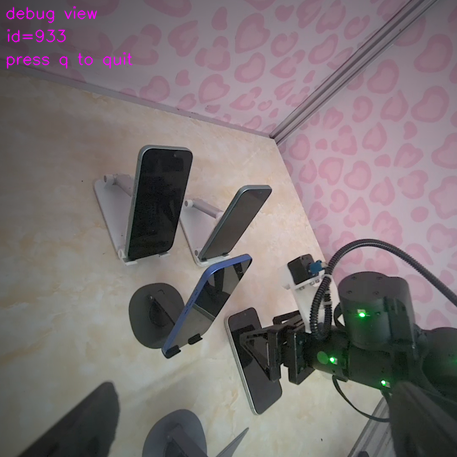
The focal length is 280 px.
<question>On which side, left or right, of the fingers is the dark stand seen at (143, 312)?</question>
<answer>left</answer>
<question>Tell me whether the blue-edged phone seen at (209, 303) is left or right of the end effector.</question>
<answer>left</answer>
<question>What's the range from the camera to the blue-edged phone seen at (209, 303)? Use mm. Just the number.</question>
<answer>324</answer>
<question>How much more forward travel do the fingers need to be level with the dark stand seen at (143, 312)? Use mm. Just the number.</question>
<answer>233</answer>
